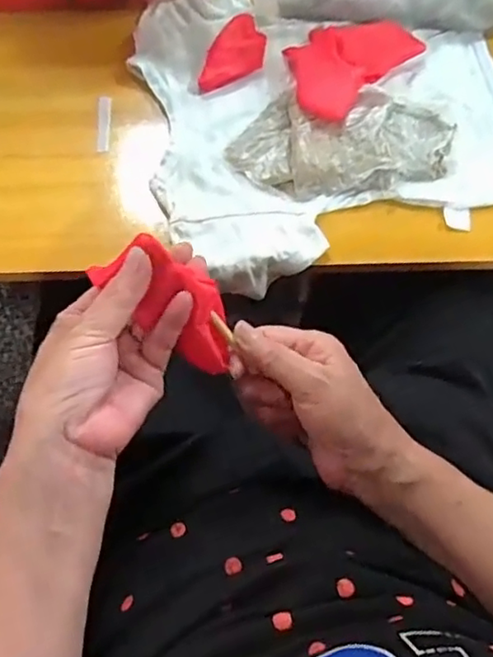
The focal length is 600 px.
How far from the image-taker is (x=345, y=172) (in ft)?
1.593

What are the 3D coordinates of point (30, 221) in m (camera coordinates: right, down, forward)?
(-0.173, -0.085, 0.478)

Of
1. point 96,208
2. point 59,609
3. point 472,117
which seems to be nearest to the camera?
point 59,609

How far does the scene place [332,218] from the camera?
0.492 metres

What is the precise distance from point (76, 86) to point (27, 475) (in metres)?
0.412

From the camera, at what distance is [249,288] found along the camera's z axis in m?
0.476

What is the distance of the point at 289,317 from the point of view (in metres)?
0.500

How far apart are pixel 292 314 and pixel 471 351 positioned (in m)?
0.145

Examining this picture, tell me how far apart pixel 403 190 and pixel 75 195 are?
26.9 cm

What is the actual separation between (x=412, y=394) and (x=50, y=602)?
1.019ft

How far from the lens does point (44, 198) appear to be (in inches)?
19.13

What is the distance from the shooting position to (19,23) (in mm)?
588

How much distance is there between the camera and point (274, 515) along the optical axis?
37.6 cm

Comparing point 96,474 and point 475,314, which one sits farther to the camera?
point 475,314

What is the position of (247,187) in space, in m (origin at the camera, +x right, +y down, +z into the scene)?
(0.001, -0.114, 0.489)

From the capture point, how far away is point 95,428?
32.1 centimetres

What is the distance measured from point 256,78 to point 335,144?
4.17 inches

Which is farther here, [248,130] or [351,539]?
[248,130]

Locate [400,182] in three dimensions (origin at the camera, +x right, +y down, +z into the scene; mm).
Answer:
(127, -120, 499)

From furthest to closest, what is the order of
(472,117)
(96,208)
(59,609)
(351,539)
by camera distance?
(472,117) > (96,208) > (351,539) > (59,609)

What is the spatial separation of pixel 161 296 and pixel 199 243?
13.6 cm

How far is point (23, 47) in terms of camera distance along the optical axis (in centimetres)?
58.0

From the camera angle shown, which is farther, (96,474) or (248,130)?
(248,130)
